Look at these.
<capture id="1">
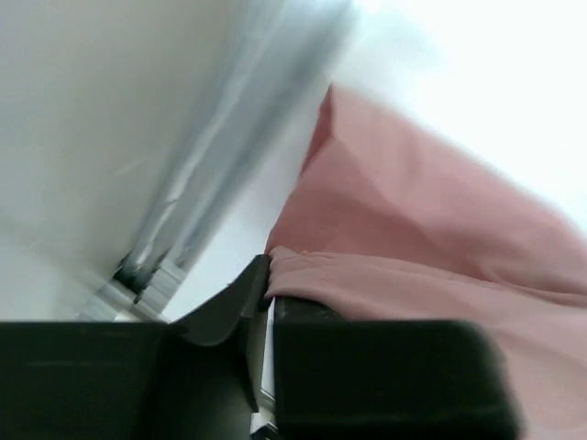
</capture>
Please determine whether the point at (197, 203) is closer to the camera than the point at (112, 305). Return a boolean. True
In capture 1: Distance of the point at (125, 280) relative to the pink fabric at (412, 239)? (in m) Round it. The distance is about 0.32 m.
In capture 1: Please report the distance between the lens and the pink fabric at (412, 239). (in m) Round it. Close to 0.20 m.
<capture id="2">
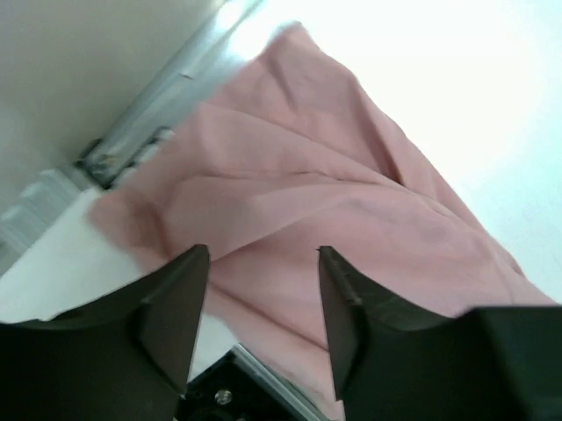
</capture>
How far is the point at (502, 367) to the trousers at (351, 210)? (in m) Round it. Best guess: 0.24 m.
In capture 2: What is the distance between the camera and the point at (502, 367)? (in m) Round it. 0.03 m.
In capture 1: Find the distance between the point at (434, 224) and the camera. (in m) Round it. Approximately 0.20 m.
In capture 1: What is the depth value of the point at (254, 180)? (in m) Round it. Looks like 0.23 m.
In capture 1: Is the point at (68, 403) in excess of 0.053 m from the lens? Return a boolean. False
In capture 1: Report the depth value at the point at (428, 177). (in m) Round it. Looks like 0.19 m.
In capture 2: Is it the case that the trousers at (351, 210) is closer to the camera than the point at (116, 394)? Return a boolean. False
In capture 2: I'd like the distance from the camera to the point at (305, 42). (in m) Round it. Looks like 0.25 m.
